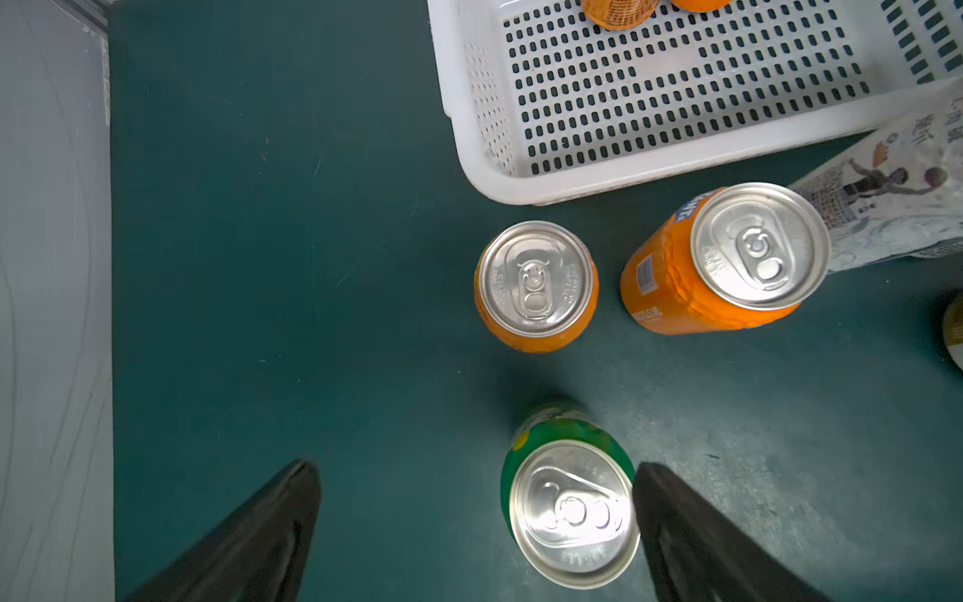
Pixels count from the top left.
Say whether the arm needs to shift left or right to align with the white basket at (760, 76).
right
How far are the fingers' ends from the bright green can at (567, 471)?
6.6cm
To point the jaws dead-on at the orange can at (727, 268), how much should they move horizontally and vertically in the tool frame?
right by 11.0cm; up by 3.0cm
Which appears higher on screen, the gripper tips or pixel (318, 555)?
the gripper tips
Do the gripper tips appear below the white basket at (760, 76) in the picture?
yes
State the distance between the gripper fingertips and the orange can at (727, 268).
13.6cm
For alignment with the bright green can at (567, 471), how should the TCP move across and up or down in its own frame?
right by 3.9cm; down by 4.1cm
